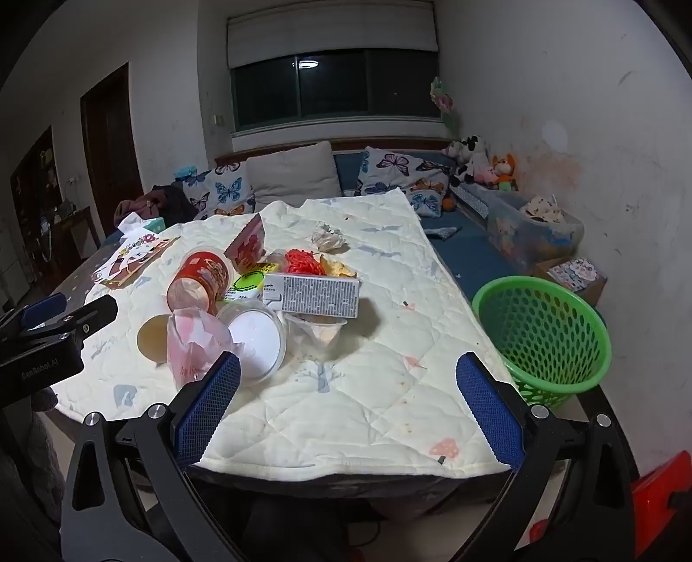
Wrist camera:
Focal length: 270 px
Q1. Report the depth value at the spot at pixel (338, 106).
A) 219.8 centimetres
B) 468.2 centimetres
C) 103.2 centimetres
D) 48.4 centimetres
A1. A

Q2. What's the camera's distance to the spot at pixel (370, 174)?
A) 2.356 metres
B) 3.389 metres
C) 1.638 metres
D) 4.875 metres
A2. C

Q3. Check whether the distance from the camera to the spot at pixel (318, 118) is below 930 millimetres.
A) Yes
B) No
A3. B

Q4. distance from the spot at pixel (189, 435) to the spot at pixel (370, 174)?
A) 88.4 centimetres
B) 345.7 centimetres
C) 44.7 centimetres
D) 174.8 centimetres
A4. D

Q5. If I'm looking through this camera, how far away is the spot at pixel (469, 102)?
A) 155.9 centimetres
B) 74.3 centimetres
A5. A

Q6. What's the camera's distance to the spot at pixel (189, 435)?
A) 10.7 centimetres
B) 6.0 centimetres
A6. B

